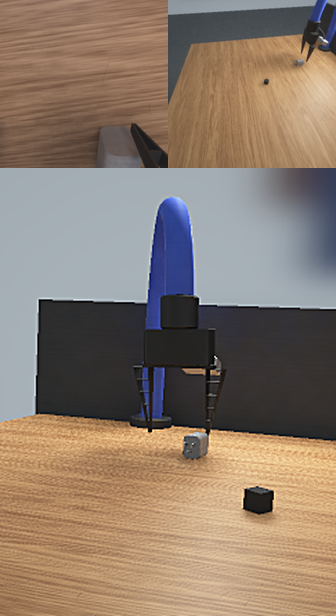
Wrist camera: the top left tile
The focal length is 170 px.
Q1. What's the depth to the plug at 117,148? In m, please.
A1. 0.130 m

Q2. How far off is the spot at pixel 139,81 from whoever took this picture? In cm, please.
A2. 14.3 cm

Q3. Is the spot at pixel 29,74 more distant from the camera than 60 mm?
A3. yes

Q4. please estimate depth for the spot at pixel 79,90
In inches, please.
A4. 5.6 in

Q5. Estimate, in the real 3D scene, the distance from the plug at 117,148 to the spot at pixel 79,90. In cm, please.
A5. 5.3 cm

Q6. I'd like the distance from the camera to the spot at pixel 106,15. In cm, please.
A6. 12.2 cm

